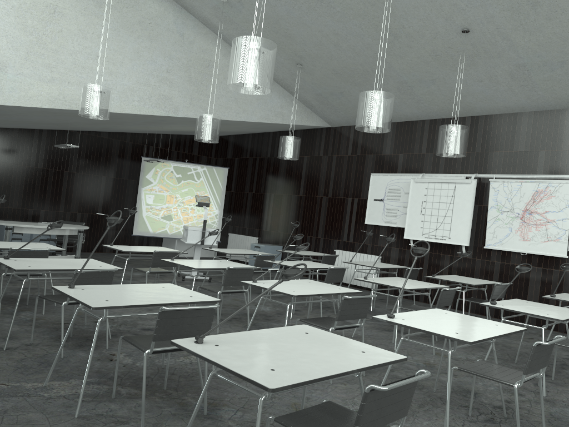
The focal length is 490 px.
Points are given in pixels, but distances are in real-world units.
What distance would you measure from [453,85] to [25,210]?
8.55 m

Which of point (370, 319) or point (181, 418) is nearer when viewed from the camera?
point (181, 418)

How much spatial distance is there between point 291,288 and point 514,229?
4743mm

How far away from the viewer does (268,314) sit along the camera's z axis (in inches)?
246

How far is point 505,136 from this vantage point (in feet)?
25.8

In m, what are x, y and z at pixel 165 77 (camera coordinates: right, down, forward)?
(-1.87, -2.13, 7.72)

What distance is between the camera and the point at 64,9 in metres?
6.65

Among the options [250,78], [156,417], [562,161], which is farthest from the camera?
[562,161]

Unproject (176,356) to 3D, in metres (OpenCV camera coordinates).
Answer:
(-0.92, 1.21, 4.17)

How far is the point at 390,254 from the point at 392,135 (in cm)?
226

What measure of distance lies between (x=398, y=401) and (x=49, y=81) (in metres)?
6.30

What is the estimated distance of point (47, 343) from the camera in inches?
164

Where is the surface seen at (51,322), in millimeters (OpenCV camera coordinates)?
(-2285, 1073, 4842)

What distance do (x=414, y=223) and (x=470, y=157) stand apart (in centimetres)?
144

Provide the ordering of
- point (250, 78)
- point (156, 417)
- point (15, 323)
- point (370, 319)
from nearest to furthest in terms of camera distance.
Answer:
point (156, 417)
point (250, 78)
point (15, 323)
point (370, 319)

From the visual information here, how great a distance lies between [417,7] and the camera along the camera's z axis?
6236 mm

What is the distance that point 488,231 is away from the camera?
25.6ft

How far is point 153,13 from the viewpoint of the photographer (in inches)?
298

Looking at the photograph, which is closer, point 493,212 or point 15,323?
point 15,323

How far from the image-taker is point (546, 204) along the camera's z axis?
7.19m

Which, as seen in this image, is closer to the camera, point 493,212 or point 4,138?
point 493,212

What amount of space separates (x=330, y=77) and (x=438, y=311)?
567 centimetres

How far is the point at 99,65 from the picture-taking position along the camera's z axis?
276 inches
